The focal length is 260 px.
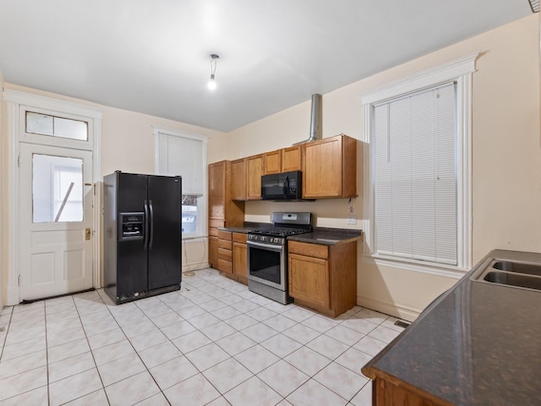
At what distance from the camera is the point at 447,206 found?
108 inches

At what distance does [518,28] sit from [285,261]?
10.5 ft

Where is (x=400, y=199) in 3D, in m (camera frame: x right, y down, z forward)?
(1.48, -0.04, 3.05)

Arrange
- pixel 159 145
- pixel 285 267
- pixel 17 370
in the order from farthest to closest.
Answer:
pixel 159 145 → pixel 285 267 → pixel 17 370

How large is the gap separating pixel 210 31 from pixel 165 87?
4.40ft

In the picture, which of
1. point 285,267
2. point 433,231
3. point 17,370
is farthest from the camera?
point 285,267

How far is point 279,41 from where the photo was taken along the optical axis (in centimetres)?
252

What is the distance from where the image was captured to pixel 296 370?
2064 millimetres

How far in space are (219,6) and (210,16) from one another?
14 centimetres

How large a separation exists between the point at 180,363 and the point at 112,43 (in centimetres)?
301

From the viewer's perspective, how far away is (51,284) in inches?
137

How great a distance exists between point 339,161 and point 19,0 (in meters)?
3.25

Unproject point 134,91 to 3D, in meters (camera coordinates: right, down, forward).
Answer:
(-1.89, -1.54, 3.50)

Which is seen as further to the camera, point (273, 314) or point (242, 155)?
point (242, 155)

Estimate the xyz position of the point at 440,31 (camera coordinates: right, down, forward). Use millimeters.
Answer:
(1569, -1586, 2486)

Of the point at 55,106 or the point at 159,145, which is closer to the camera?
the point at 55,106

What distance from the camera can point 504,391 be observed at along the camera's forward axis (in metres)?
0.59

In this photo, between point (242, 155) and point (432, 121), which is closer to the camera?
point (432, 121)

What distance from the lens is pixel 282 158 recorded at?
13.0 ft

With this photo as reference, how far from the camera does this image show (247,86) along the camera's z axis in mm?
3449

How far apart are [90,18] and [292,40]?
1.78 m

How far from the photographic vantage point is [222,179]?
4.92 meters

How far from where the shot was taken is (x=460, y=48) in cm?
266
